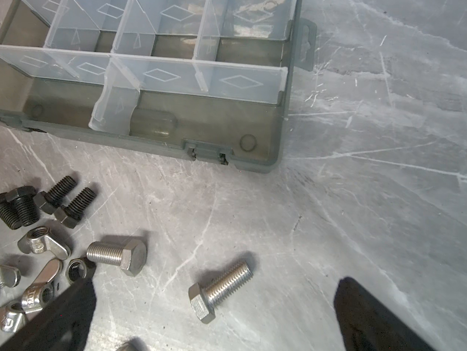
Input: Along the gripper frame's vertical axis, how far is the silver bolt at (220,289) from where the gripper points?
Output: 8.7 centimeters down
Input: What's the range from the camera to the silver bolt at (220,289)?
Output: 18.9 centimeters
